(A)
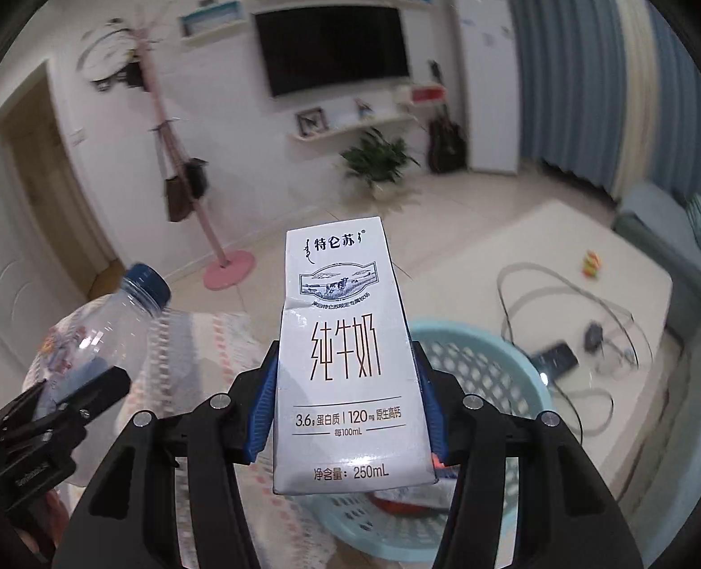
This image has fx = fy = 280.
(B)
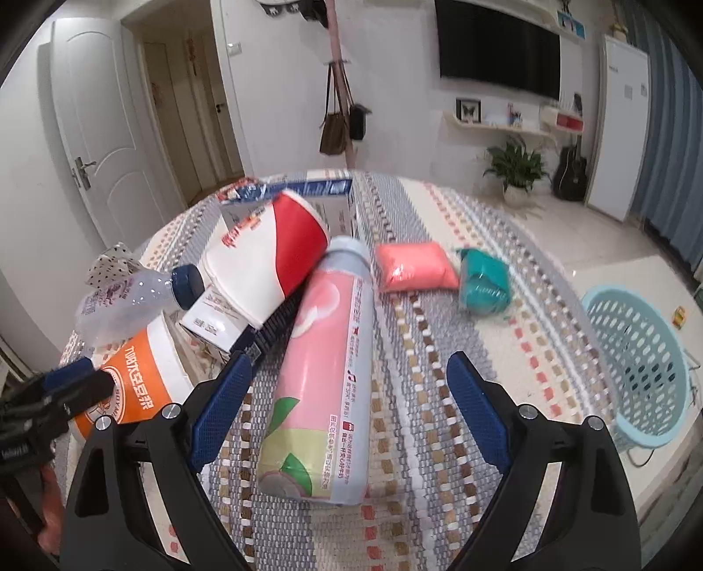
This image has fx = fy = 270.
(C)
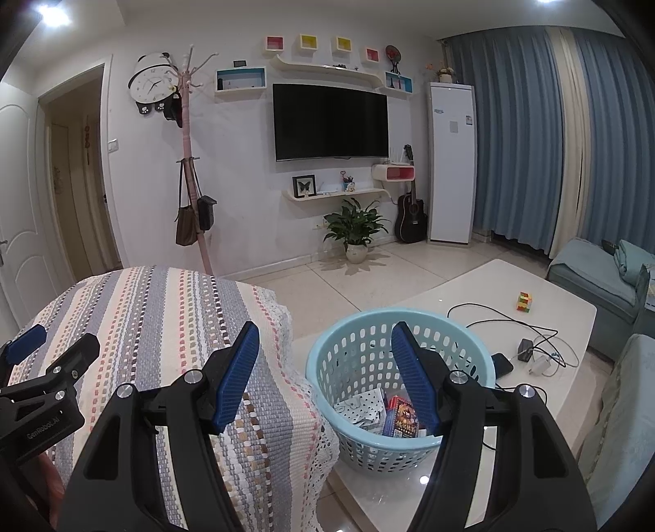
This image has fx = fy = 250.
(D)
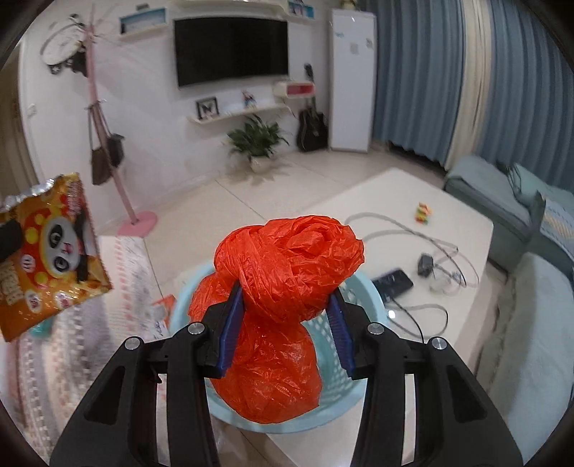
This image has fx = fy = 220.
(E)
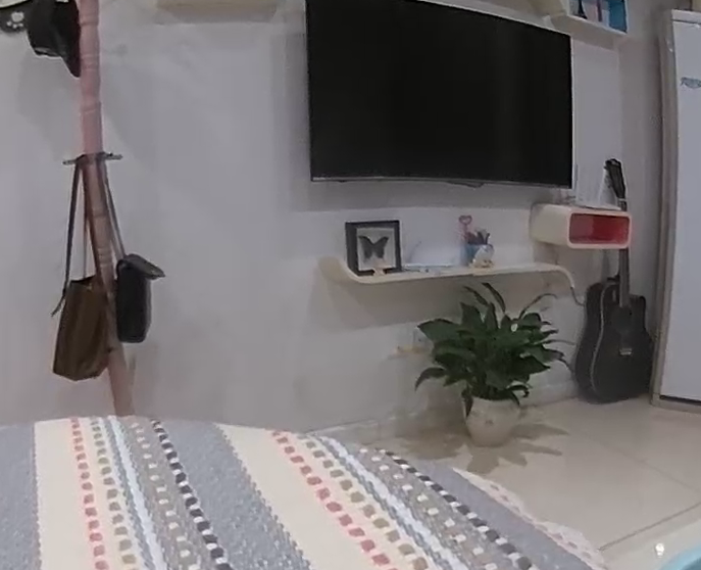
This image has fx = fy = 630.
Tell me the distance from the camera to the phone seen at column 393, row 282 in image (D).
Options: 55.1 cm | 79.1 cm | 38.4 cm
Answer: 55.1 cm
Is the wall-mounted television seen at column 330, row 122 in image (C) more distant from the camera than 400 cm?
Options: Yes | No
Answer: No
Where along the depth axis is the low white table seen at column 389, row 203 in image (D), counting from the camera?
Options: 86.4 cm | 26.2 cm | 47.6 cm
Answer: 86.4 cm
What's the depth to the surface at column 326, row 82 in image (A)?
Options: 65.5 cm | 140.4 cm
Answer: 140.4 cm
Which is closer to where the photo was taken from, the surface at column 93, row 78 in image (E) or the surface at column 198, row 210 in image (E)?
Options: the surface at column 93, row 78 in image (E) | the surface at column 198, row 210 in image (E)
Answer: the surface at column 93, row 78 in image (E)
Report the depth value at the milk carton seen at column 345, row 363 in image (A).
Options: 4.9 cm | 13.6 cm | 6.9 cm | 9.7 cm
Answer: 9.7 cm
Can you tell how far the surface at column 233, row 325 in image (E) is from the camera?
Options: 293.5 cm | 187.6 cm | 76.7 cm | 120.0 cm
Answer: 187.6 cm
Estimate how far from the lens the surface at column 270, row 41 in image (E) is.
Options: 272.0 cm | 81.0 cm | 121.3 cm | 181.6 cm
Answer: 181.6 cm
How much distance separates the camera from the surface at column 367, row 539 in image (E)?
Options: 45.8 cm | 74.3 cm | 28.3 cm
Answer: 28.3 cm
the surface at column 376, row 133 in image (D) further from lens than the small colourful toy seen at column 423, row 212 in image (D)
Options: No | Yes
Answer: Yes
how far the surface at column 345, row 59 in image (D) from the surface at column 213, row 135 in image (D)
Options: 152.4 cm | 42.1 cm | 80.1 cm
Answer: 152.4 cm
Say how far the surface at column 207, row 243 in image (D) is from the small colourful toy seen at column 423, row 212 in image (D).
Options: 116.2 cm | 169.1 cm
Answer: 116.2 cm
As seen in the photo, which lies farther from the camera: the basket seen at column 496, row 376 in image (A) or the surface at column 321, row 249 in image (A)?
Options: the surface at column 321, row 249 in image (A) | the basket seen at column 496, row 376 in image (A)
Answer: the basket seen at column 496, row 376 in image (A)
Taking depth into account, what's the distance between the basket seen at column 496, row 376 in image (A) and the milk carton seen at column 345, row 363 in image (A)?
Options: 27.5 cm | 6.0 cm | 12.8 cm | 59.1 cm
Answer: 27.5 cm
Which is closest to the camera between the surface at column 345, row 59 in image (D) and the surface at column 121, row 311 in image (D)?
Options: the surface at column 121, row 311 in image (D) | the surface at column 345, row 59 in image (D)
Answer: the surface at column 121, row 311 in image (D)
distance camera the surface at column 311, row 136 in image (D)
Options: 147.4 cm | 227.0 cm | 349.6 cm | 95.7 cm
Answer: 227.0 cm
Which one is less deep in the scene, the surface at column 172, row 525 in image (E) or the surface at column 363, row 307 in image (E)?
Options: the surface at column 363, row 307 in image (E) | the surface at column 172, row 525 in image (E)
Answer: the surface at column 172, row 525 in image (E)
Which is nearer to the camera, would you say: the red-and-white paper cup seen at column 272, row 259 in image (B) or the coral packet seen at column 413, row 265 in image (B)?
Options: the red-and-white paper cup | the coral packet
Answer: the red-and-white paper cup
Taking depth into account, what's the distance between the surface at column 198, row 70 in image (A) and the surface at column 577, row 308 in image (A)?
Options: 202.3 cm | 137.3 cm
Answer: 202.3 cm
